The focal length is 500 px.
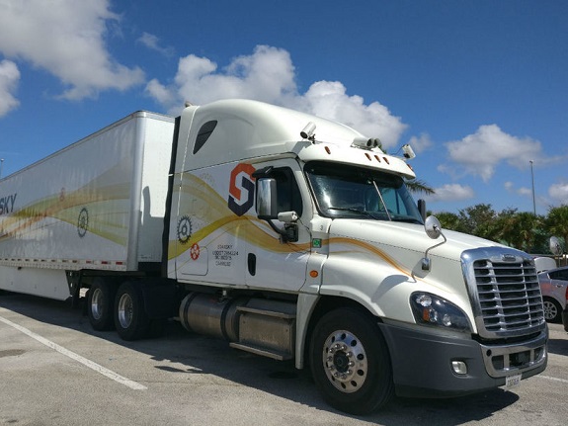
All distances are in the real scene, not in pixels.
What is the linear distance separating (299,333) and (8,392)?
3319 mm

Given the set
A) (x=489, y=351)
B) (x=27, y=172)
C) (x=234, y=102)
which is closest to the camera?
(x=489, y=351)

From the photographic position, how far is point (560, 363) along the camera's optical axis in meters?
7.88

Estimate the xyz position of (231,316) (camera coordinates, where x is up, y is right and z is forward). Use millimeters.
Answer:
(-1384, -699, 6697)

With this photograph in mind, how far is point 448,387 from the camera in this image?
14.7 feet

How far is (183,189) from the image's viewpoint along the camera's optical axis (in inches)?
310

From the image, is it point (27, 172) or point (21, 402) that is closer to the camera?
point (21, 402)

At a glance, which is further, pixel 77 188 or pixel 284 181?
pixel 77 188

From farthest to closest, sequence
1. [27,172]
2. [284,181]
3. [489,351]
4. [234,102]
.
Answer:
1. [27,172]
2. [234,102]
3. [284,181]
4. [489,351]

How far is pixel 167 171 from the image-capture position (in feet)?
29.9

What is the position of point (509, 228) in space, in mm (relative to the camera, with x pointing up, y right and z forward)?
(-1041, 14870, 33565)

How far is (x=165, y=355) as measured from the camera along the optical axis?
25.2ft

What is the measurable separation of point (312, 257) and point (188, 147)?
3.38 meters

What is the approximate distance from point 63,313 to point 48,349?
5310 mm

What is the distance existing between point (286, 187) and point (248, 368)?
2730 millimetres

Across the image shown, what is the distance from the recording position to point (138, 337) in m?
8.68

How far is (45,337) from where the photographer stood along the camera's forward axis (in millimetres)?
9122

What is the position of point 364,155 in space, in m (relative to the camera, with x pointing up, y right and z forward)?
(0.71, 0.98, 6.21)

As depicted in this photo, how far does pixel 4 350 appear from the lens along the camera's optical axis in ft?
25.9

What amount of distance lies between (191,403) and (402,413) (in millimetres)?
2175

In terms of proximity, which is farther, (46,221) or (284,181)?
(46,221)

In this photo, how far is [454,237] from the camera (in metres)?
5.35

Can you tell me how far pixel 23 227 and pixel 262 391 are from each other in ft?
35.9
